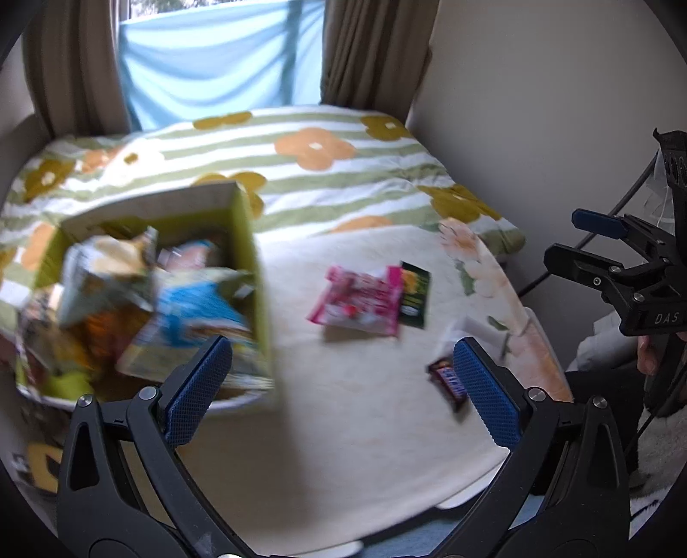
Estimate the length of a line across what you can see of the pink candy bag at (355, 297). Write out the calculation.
True size ≈ 7.5 cm
Edge pixels: (352, 328), (359, 273)
Apparent size = sqrt((359 - 352)^2 + (328 - 273)^2) = 55 px
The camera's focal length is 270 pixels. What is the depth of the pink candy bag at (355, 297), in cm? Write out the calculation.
Depth = focal length * true size / apparent size = 270 * 7.5 / 55 = 36.8 cm
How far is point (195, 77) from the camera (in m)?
0.93
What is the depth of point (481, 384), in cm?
7.9
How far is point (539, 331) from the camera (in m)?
0.38
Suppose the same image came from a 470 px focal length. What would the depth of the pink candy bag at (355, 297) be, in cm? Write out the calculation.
Depth = focal length * true size / apparent size = 470 * 7.5 / 55 = 64.1 cm
